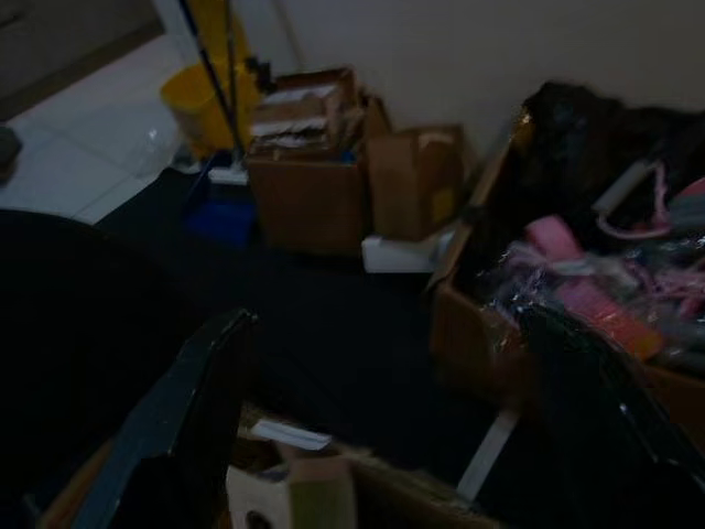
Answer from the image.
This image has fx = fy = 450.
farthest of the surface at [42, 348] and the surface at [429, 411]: The surface at [429, 411].
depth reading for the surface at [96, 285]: 326 millimetres.
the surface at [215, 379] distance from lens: 82 millimetres.
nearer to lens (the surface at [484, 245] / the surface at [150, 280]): The surface at [150, 280].
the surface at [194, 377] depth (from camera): 78 millimetres.
